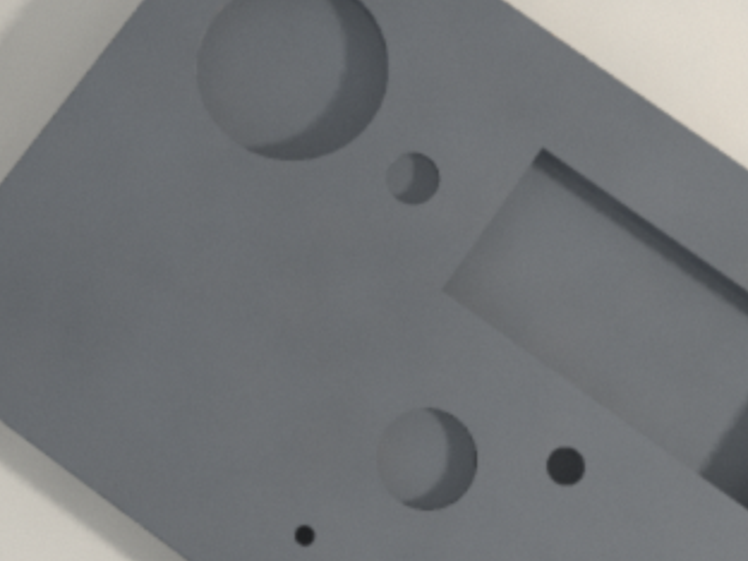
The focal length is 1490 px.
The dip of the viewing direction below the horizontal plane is 82 deg.
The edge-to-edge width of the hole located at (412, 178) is 13 millimeters.
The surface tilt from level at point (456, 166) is 0 deg.
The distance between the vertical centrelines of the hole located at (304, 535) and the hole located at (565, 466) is 63 millimeters.
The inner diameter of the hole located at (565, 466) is 9 millimeters.
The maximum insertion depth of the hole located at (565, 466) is 9 millimeters.
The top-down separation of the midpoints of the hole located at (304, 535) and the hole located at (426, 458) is 33 millimeters.
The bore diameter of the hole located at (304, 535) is 5 millimeters.
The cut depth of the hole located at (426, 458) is 3 millimeters.
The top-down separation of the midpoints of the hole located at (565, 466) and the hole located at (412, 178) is 77 millimeters.
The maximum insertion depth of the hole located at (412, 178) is 3 millimeters.
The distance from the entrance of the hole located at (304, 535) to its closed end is 10 millimeters.
